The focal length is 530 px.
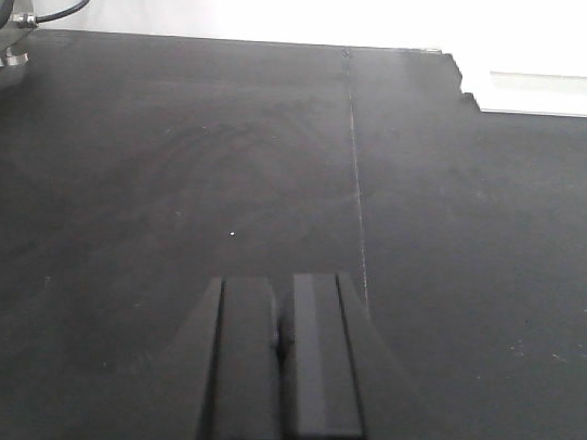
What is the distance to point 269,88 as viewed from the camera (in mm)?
605

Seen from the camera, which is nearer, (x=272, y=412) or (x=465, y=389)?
(x=272, y=412)

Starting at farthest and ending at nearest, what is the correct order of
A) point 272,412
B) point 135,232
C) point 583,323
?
point 135,232, point 583,323, point 272,412

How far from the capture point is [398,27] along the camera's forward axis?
726 millimetres

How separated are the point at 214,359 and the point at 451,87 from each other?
60.0 cm

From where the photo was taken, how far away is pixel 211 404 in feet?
0.253

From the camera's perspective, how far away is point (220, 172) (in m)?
0.452

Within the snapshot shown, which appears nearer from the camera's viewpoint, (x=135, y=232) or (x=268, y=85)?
(x=135, y=232)

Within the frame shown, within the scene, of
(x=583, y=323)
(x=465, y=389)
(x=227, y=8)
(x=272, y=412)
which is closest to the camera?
(x=272, y=412)

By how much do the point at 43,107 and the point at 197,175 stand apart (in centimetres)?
21.4

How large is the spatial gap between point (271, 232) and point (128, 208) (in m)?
0.113

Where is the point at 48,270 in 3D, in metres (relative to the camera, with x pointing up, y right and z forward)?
(-0.033, -0.160, 0.347)

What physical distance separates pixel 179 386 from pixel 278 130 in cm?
45.6

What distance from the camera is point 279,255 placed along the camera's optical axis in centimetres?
36.9

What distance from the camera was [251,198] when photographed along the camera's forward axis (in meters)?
0.423

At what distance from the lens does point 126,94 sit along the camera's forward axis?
572mm

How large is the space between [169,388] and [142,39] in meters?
0.731

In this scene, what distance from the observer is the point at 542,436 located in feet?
0.890

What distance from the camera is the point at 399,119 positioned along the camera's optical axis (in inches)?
21.68

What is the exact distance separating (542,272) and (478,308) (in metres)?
0.064

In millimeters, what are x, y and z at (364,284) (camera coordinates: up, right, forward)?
(-42, 46, 350)

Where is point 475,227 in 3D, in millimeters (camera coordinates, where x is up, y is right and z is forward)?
(-5, 137, 406)

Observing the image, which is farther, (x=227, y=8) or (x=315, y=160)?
(x=227, y=8)
